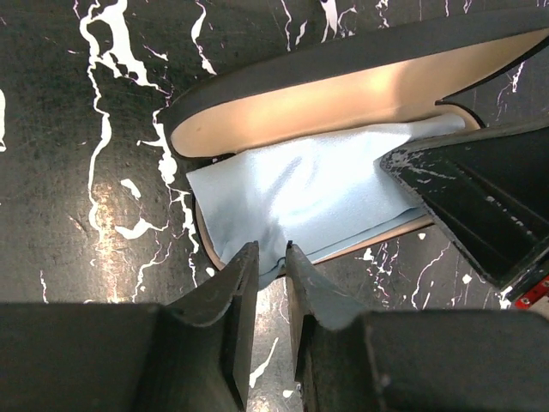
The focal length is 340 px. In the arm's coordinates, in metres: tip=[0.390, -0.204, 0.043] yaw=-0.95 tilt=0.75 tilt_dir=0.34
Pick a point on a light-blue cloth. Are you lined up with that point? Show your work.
Light-blue cloth: at (317, 192)
Going straight down, the gripper lands at: (267, 248)
Offset right in the picture ~ 0.024 m
Offset up in the picture ~ 0.026 m
Picture right, in the arm's axes = (cos(yaw), sin(yaw)) = (cos(-0.95), sin(-0.95)) = (0.582, -0.813)
Picture up, in the arm's axes = (-sin(yaw), cos(yaw)) = (0.813, 0.582)
Move = offset right * picture right + offset up * picture up = 0.024 * (0.582, -0.813) + 0.026 * (0.813, 0.582) = (0.035, -0.004) m
Target = tip + move = (0.390, -0.204) + (0.035, -0.004) = (0.425, -0.208) m
Length of the move = sqrt(0.035**2 + (-0.004)**2) = 0.035 m
Lined up (within 0.02 m)? 0.035 >= 0.02, so no
